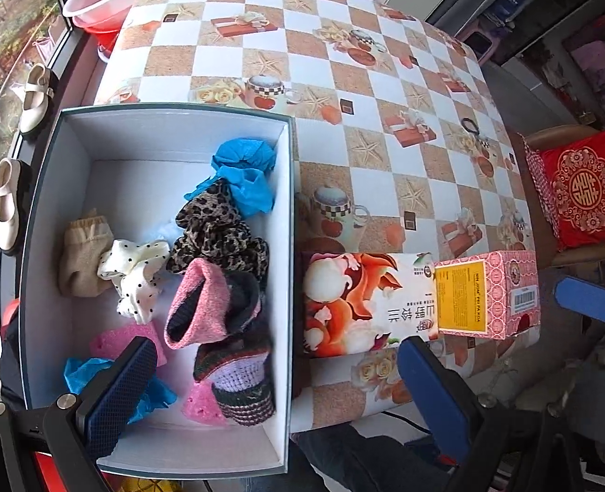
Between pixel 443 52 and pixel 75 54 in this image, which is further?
pixel 75 54

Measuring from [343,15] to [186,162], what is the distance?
423 millimetres

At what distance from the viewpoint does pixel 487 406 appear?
6.4 cm

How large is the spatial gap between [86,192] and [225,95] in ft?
0.654

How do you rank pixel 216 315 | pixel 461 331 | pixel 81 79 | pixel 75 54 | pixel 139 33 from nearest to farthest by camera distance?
pixel 216 315 < pixel 461 331 < pixel 139 33 < pixel 75 54 < pixel 81 79

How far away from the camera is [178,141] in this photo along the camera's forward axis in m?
0.243

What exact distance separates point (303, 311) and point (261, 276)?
0.049 metres

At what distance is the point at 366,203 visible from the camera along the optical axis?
342 millimetres

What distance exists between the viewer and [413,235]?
1.173ft

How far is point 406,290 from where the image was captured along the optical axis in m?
0.262

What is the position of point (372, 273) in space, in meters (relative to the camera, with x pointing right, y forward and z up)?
(0.063, 0.254, -0.024)

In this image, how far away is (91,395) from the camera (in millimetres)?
59

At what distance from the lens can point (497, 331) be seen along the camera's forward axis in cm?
20.2

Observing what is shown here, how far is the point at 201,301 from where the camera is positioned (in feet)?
0.588

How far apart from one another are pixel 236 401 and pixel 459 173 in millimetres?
449

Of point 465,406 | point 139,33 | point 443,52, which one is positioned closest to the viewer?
point 465,406

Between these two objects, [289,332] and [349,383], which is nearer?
[289,332]

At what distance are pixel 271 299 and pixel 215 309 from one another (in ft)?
0.202

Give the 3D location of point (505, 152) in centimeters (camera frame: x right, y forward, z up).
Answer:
(44.7, 48.8, 20.4)

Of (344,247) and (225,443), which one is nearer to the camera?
(225,443)

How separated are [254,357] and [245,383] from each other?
2.1 centimetres

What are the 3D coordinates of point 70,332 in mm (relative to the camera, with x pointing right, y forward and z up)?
(-225, 203, -84)

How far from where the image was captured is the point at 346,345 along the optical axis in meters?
0.235
